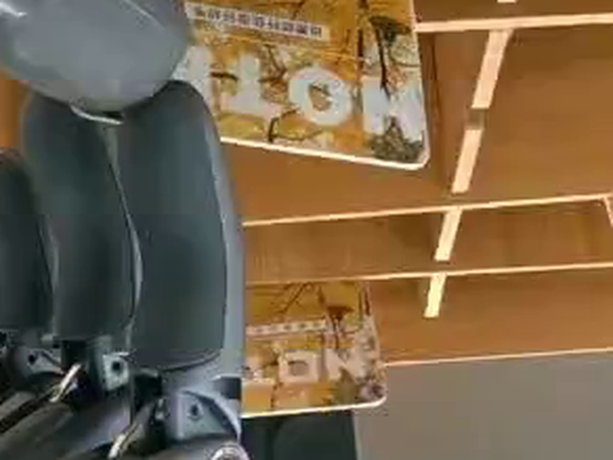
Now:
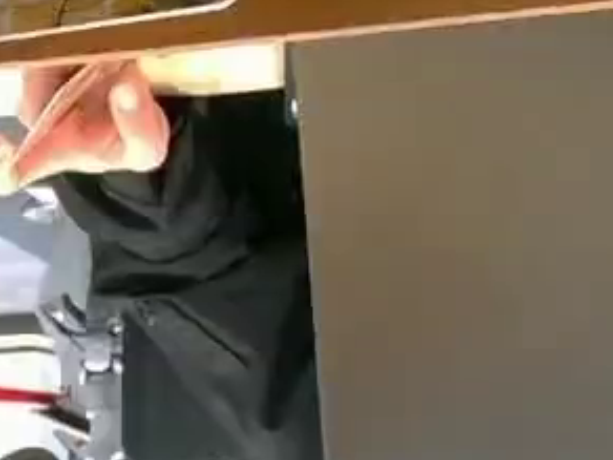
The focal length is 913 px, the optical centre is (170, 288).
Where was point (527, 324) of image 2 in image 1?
out of view
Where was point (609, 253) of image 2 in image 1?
[597, 423]
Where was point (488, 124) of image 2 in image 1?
hidden
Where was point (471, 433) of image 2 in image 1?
out of view
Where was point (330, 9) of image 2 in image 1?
[423, 346]
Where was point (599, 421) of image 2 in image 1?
out of view
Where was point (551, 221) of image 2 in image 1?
[550, 395]
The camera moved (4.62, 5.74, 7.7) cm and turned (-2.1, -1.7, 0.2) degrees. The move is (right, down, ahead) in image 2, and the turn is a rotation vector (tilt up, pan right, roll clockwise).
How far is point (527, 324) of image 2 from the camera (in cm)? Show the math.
In image 1: out of view, so can't triangulate
Depth ≈ 31.9 cm
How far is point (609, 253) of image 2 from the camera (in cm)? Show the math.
In image 1: (597, 423)
Lens distortion: small
Without the rotation = (597, 423) rotated by (2.1, 1.7, -0.2) degrees = (629, 389)
Parallax in y = 389 - 253 = 136 px
Pixels from centre = 389 - 288 = 101 px
Depth = (focal length × move down - pixels from centre × move ahead) / parallax = (913 × 5.74 - 101 × 7.7) / 136 = (5240.62 - 777.7) / 136 = 4462.92 / 136 = 32.8 cm
